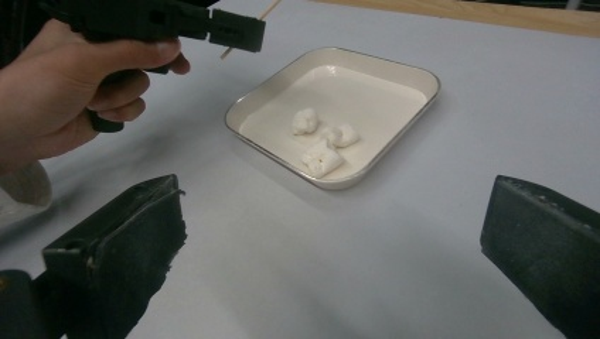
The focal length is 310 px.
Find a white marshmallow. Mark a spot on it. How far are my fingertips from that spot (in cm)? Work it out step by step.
Where the fingertips would meet: pixel (323, 187), depth ≈ 11.2 cm
White marshmallow: pixel (304, 123), depth ≈ 26.1 cm
Ahead = object depth - fingertip depth = 26.1 - 11.2 = 14.9 cm
Right of the fingertips ≈ -0.4 cm
Down from the fingertips ≈ -4.5 cm
Straight-line distance = √(ahead² + right² + down²) = √(14.9² + (-0.4)² + (-4.5)²) = 15.6 cm
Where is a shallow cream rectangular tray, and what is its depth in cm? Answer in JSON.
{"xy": [367, 92], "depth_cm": 29.1}
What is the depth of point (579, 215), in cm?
6.4
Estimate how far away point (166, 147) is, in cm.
30.0
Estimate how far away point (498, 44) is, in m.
0.305
